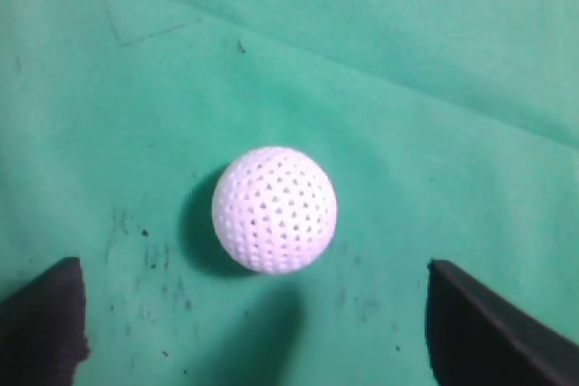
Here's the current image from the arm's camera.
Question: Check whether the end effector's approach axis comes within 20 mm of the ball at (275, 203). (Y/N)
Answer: Y

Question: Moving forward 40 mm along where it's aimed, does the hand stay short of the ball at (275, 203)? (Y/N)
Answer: N

